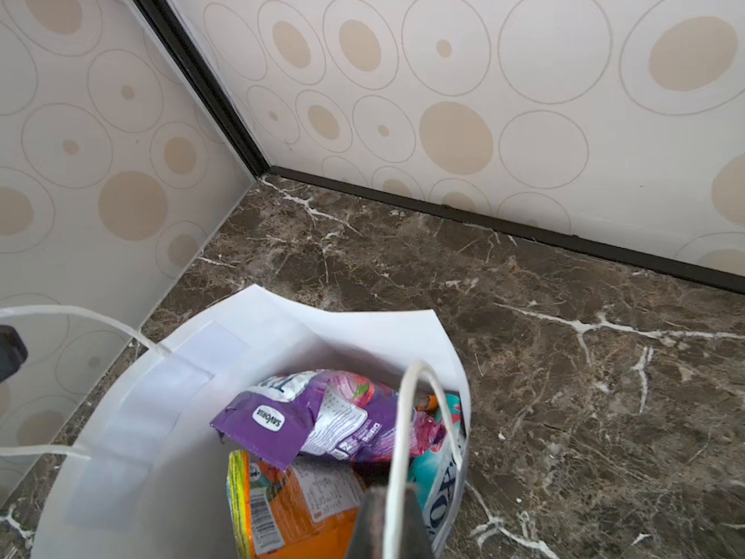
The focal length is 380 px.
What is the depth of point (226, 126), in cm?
68.9
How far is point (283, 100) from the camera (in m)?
0.603
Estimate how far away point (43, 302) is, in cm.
54.3
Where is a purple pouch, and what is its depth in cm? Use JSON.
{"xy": [325, 412], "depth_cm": 22.7}
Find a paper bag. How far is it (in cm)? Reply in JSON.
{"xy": [133, 555], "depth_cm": 22.4}
